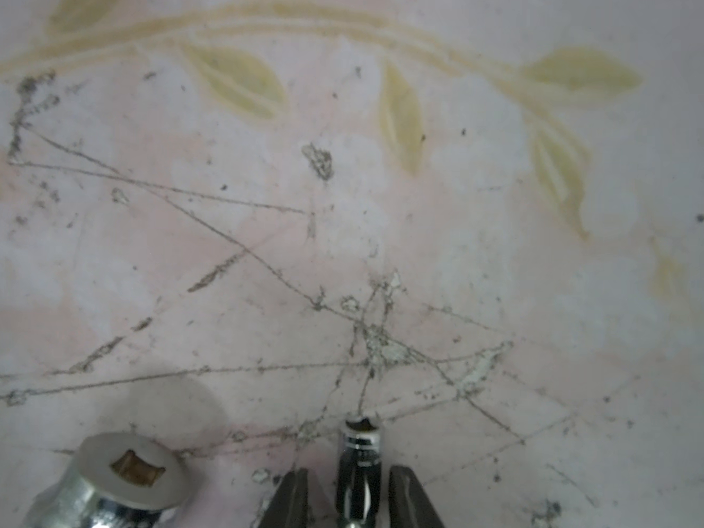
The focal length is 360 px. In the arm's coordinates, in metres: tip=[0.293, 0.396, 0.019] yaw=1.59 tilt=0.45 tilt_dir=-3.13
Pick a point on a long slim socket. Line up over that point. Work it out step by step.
Long slim socket: at (358, 476)
Where the gripper would land: (347, 488)
Offset right in the image ≈ 0.002 m
Offset up in the image ≈ 0.005 m
Image right, in the arm's axes = (cos(yaw), sin(yaw)) = (cos(1.59), sin(1.59)) = (-0.019, 1.000)
Image up, in the arm's axes = (-sin(yaw), cos(yaw)) = (-1.000, -0.019)
Move = offset right · image right + offset up · image up = 0.002 · (-0.019, 1.000) + 0.005 · (-1.000, -0.019) = (-0.005, 0.002) m
New position = tip + move = (0.293, 0.396) + (-0.005, 0.002) = (0.288, 0.398) m
Length of the move = √((-0.005)² + 0.002²) = 0.005 m
Already lined up (within 0.02 m)? 0.005 < 0.02, so yes
